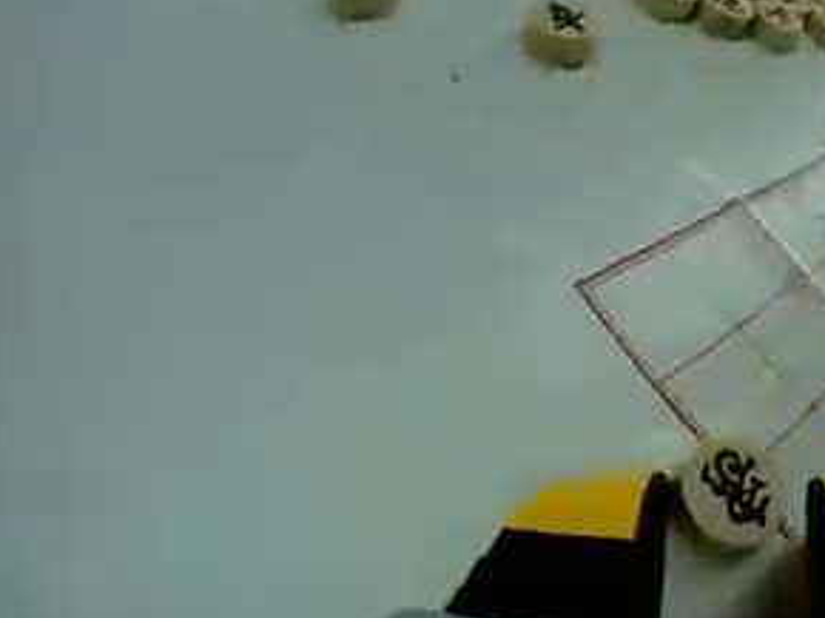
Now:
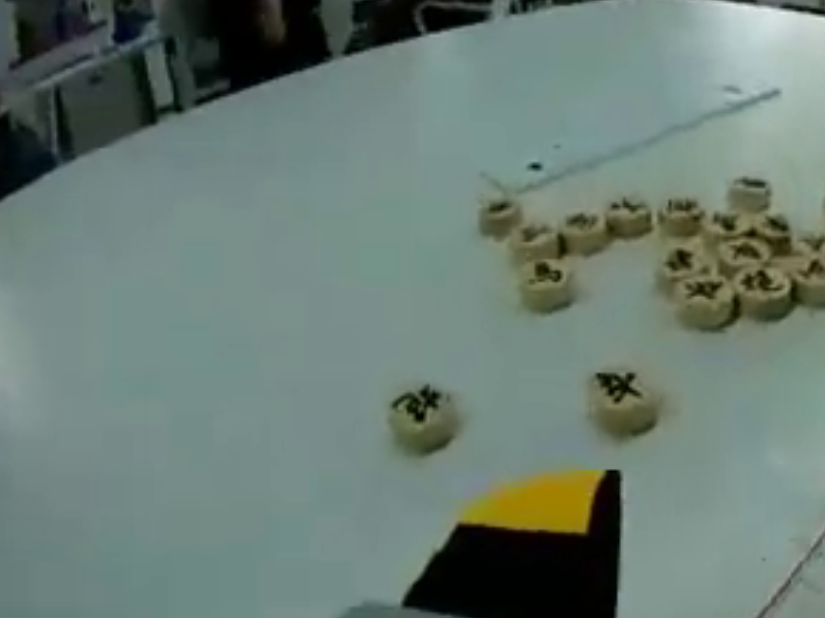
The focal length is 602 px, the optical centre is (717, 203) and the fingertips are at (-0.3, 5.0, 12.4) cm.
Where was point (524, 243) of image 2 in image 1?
out of view
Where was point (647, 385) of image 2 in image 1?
[591, 28]
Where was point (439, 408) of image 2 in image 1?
out of view
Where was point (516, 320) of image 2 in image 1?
out of view
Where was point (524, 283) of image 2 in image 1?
out of view
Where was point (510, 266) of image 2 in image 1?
out of view
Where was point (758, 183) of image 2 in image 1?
out of view
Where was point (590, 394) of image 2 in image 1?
[533, 15]
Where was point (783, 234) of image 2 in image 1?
out of view
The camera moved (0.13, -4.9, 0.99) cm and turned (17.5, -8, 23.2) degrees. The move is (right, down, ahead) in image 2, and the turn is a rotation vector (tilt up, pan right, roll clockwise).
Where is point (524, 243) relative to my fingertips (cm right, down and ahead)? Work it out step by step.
Same point in image 1: out of view, so can't triangulate
Estimated depth ≈ 29.6 cm
Right of the camera ≈ -9.9 cm
Down from the camera ≈ 2.0 cm
From the fingertips = (right, down, depth) − fingertips = (-9.9, 2.0, 29.6) − (-0.3, 5.0, 12.4) = (-9.6, -3.0, 17.2) cm
If I closed now, would that point be between the fingertips? no
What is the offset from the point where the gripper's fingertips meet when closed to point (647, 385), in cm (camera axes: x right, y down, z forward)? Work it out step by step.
Same point in image 1: (591, 28)
Lens distortion: too large to triangulate
Estimated depth ≈ 21.1 cm
Right of the camera ≈ -2.6 cm
Down from the camera ≈ 6.6 cm
From the fingertips = (right, down, depth) − fingertips = (-2.6, 6.6, 21.1) − (-0.3, 5.0, 12.4) = (-2.3, 1.6, 8.7) cm
If I closed now, would that point be between the fingertips? no
